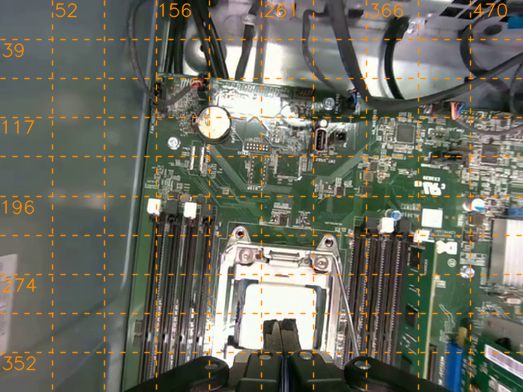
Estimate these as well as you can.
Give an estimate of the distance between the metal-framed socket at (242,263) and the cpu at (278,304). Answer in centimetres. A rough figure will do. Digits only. 3
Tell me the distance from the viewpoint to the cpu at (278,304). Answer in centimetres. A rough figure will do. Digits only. 20
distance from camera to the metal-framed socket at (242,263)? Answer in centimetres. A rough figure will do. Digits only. 20
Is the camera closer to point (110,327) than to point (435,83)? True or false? True.
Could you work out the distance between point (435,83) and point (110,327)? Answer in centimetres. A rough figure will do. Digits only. 26
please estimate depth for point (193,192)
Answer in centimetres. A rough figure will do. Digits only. 20
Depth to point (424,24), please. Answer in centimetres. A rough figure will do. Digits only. 22
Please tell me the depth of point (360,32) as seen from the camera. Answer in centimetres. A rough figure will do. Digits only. 22
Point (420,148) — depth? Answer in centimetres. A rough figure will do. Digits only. 21
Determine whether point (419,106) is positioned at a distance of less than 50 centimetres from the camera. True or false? True.
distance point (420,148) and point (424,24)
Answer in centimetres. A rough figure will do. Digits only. 9
